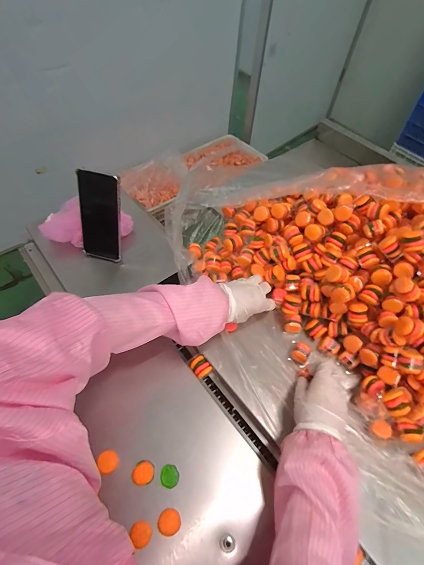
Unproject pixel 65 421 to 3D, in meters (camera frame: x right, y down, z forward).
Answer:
(-0.141, 0.134, 0.291)

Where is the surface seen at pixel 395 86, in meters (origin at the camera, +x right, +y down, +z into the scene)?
(1.303, -1.391, 2.151)

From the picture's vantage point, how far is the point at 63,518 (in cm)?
24.4

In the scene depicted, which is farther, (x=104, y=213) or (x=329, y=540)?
(x=104, y=213)

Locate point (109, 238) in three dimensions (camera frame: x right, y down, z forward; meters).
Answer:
(-0.198, -0.085, 0.582)

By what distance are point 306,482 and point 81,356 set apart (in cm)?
29.0

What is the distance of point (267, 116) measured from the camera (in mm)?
2073

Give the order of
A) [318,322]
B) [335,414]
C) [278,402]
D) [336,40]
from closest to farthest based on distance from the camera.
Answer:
[335,414]
[278,402]
[318,322]
[336,40]

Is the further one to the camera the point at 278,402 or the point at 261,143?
the point at 261,143

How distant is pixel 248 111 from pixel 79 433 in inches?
75.76

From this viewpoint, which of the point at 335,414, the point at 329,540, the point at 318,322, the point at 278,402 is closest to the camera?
the point at 329,540

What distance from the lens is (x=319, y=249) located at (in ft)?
1.845

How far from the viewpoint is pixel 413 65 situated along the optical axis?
6.676 feet

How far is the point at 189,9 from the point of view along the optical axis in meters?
0.944

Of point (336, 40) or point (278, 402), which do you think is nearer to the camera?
point (278, 402)

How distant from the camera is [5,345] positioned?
27.9 centimetres

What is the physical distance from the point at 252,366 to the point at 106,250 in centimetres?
35.3

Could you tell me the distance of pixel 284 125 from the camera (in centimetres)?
224.2

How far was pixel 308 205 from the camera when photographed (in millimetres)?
586

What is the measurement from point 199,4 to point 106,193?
0.853m

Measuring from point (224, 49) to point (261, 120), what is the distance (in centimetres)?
84.3

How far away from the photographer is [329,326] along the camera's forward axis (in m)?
0.544

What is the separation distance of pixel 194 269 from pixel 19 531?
449 mm
